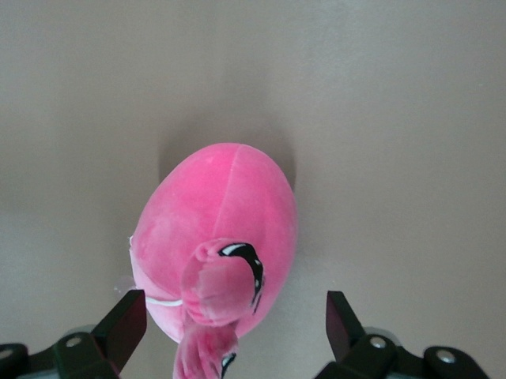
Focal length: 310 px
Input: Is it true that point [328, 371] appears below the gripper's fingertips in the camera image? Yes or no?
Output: Yes
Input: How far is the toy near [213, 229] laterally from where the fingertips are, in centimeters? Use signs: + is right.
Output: -2.0
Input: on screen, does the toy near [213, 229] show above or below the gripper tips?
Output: Above
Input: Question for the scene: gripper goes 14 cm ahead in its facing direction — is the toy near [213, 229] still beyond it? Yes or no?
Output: No
